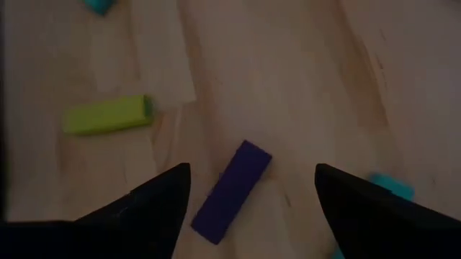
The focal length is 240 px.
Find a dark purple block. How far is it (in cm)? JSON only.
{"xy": [231, 191], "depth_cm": 16.9}
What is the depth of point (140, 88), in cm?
21.1
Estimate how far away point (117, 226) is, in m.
0.05
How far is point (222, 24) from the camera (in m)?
0.21
